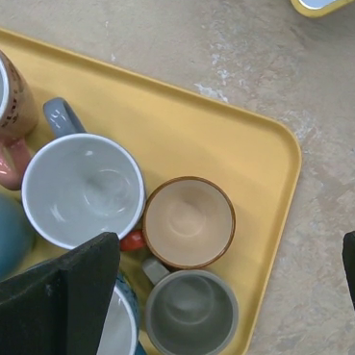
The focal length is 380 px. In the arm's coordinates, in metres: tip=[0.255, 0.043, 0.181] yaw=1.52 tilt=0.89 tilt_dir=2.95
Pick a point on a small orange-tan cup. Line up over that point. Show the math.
Small orange-tan cup: pixel (188, 222)
Going straight down, the gripper lands at: (200, 215)
Gap right in the picture ≈ -0.009 m
Gap up in the picture ≈ -0.005 m
Picture right, in the arm's axes = (cos(yaw), sin(yaw)) = (cos(1.52), sin(1.52)) = (0.051, 0.999)
Picture up, in the arm's axes = (-sin(yaw), cos(yaw)) = (-0.999, 0.051)
Move = gap right · picture right + gap up · picture up = -0.009 · (0.051, 0.999) + (-0.005) · (-0.999, 0.051) = (0.005, -0.009) m
New position = tip + move = (0.255, 0.043) + (0.005, -0.009) = (0.260, 0.034) m
Length of the move = √(0.005² + (-0.009)²) = 0.010 m
Already lined up (within 0.02 m)? 0.010 < 0.02, so yes
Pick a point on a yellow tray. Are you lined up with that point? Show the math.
Yellow tray: pixel (208, 140)
Going straight down, the gripper lands at: (200, 215)
Gap right in the picture ≈ 0.008 m
Gap up in the picture ≈ 0.062 m
Picture right, in the arm's axes = (cos(yaw), sin(yaw)) = (cos(1.52), sin(1.52)) = (0.051, 0.999)
Picture up, in the arm's axes = (-sin(yaw), cos(yaw)) = (-0.999, 0.051)
Move = gap right · picture right + gap up · picture up = 0.008 · (0.051, 0.999) + 0.062 · (-0.999, 0.051) = (-0.062, 0.011) m
New position = tip + move = (0.255, 0.043) + (-0.062, 0.011) = (0.193, 0.054) m
Length of the move = √((-0.062)² + 0.011²) = 0.063 m
Lined up (within 0.02 m)? 0.063 ≥ 0.02, so no
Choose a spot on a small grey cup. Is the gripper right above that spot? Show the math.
Small grey cup: pixel (191, 313)
Going straight down, the gripper lands at: (200, 215)
Gap right in the picture ≈ -0.007 m
Gap up in the picture ≈ -0.081 m
Picture right, in the arm's axes = (cos(yaw), sin(yaw)) = (cos(1.52), sin(1.52)) = (0.051, 0.999)
Picture up, in the arm's axes = (-sin(yaw), cos(yaw)) = (-0.999, 0.051)
Move = gap right · picture right + gap up · picture up = -0.007 · (0.051, 0.999) + (-0.081) · (-0.999, 0.051) = (0.081, -0.011) m
New position = tip + move = (0.255, 0.043) + (0.081, -0.011) = (0.336, 0.032) m
Length of the move = √(0.081² + (-0.011)²) = 0.082 m
Lined up (within 0.02 m)? 0.082 ≥ 0.02, so no
